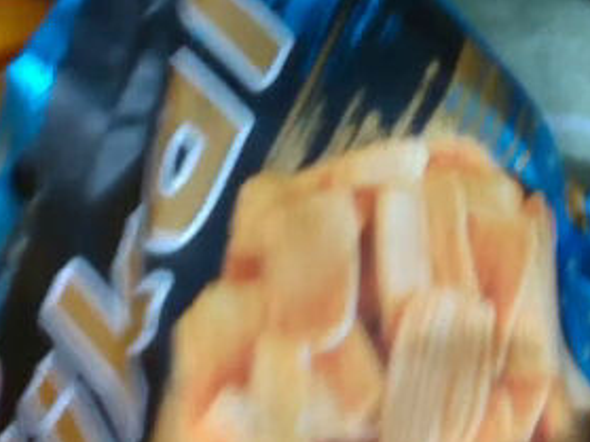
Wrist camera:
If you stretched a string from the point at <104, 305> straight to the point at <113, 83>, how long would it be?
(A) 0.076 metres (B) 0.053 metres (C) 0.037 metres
(C)
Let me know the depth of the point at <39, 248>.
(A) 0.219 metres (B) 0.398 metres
(A)
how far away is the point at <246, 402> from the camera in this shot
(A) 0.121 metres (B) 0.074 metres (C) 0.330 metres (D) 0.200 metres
(D)
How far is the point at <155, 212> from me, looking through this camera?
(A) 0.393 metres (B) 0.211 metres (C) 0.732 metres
(B)
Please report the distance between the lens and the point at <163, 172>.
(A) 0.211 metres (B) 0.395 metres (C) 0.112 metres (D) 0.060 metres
(A)
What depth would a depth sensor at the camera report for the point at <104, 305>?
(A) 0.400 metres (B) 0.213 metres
(B)
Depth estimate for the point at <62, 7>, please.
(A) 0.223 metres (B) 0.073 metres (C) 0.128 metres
(A)
